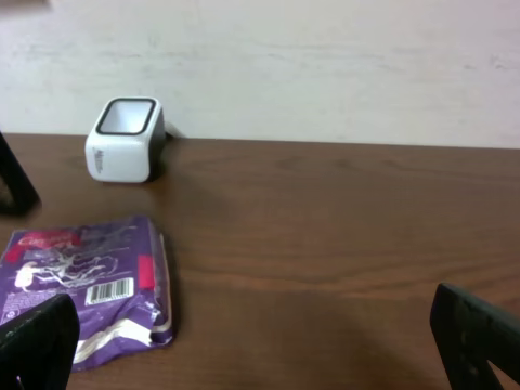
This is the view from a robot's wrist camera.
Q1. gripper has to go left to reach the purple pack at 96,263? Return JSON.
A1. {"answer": true}

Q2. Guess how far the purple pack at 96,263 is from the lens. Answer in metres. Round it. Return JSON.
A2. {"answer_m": 0.27}

